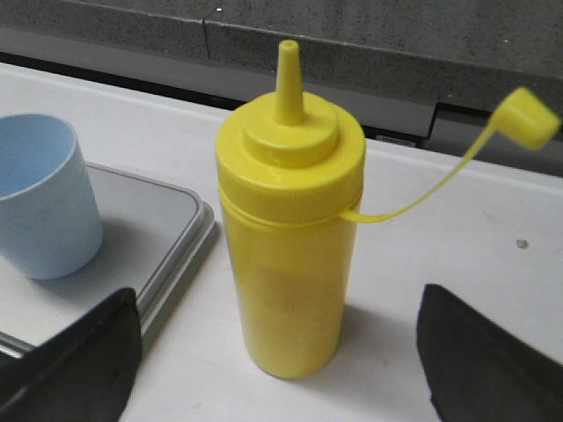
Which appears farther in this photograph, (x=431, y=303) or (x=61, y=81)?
(x=61, y=81)

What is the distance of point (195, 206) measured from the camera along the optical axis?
0.32 m

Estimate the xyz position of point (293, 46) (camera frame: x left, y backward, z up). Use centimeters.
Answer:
(-0.5, -14.4, 5.1)

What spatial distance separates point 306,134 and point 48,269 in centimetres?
19.6

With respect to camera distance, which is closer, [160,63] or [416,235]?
[416,235]

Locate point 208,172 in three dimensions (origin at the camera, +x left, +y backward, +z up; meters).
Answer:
(0.065, -0.400, 0.026)

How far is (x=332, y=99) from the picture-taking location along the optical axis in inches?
16.89

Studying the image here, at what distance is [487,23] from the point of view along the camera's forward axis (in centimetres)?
39.3

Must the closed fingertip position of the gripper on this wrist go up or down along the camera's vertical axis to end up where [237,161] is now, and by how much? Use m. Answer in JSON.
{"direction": "up", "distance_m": 0.047}

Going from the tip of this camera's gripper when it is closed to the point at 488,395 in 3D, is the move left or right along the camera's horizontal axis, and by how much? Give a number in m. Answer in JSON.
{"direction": "right", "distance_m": 0.036}

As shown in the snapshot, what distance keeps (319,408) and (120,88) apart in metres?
0.41

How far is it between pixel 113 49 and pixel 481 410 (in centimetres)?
49.8

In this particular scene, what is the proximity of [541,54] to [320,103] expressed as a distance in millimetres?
277

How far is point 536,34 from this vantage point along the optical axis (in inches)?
14.83

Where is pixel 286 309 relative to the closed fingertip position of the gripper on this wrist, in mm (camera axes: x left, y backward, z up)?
(-1, -92, -20)

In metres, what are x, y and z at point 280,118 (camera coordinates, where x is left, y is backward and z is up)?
(0.000, -0.159, 0.030)

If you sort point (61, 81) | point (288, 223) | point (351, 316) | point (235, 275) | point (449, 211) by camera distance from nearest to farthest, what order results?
point (288, 223)
point (235, 275)
point (351, 316)
point (449, 211)
point (61, 81)

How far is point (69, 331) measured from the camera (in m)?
0.09

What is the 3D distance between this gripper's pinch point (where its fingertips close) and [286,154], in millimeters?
61

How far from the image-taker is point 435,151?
16.88 inches

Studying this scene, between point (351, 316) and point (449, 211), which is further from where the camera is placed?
point (449, 211)

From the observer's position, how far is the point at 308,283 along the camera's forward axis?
0.639ft

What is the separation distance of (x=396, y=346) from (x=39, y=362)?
243mm

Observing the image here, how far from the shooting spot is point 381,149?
419 millimetres

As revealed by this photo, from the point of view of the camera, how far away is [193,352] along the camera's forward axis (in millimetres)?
279

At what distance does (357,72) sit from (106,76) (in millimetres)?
305

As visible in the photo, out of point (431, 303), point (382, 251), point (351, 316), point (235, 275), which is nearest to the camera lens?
point (431, 303)
